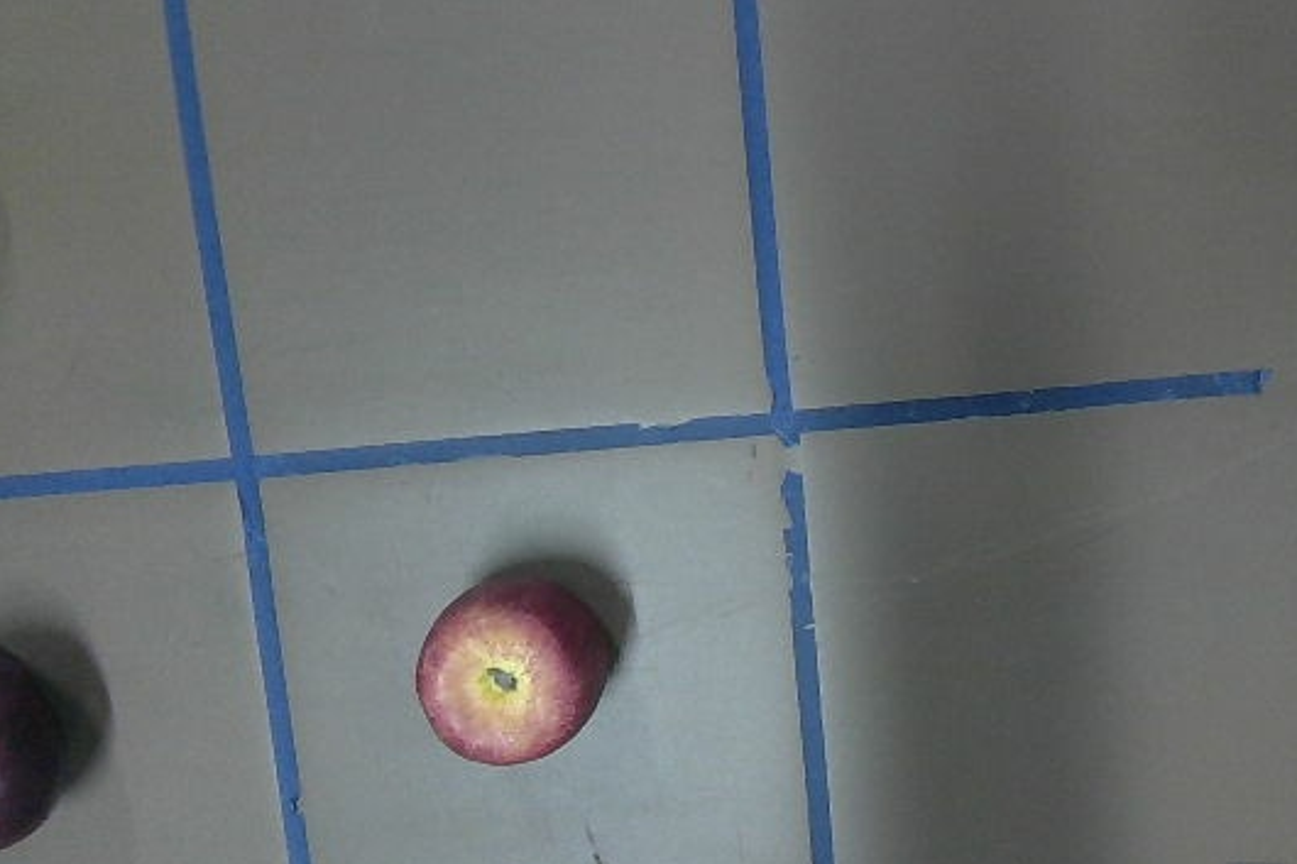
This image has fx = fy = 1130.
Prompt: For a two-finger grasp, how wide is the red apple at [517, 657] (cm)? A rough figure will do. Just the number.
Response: 8

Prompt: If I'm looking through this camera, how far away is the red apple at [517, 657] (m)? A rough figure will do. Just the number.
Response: 0.45

